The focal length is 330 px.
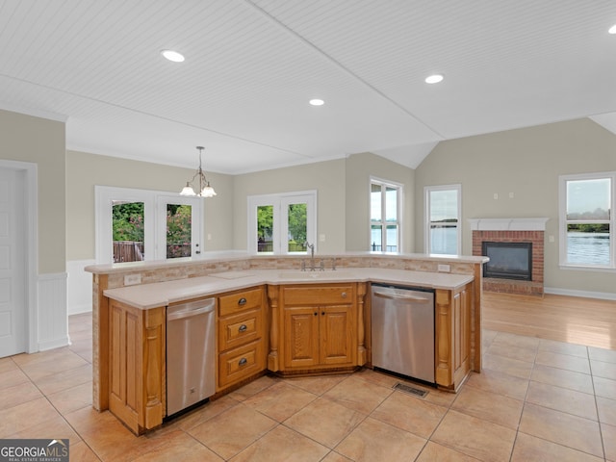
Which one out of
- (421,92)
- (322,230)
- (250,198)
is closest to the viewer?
(421,92)

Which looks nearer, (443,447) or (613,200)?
(443,447)

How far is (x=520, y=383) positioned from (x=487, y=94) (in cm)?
264

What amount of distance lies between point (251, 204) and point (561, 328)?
225 inches

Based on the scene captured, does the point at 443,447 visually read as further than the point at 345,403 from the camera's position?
No

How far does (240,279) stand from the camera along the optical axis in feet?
9.66

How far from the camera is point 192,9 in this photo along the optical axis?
1890 millimetres

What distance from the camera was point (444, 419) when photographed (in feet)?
7.74

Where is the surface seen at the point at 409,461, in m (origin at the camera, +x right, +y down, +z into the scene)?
(0.60, 1.35, 1.94)

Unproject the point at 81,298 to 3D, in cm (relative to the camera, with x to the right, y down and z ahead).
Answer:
(-360, 108, 525)

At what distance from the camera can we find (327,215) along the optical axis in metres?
5.95

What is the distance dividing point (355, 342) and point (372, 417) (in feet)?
2.48

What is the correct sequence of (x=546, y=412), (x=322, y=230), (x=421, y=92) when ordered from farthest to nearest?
1. (x=322, y=230)
2. (x=421, y=92)
3. (x=546, y=412)

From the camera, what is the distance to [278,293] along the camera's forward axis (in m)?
2.97

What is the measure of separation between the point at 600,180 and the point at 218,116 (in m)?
6.97

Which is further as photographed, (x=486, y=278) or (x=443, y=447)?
(x=486, y=278)

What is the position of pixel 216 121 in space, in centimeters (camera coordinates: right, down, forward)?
(-110, -130, 393)

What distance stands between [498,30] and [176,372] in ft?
10.2

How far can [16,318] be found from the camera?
3.60m

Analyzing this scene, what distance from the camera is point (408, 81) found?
112 inches

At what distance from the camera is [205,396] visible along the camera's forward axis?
249 centimetres

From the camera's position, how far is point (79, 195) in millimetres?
5125

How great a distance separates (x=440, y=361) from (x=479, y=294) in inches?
33.5
